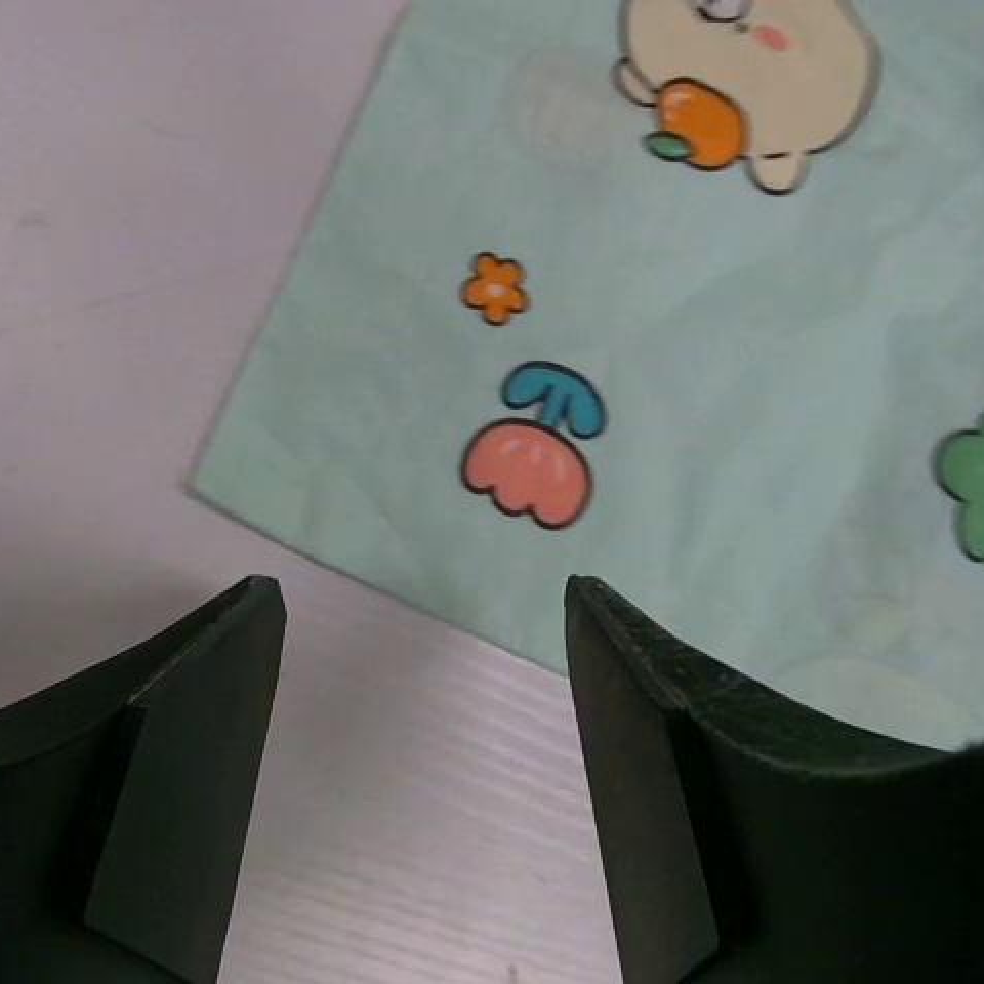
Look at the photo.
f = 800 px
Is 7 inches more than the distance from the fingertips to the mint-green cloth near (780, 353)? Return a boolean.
True
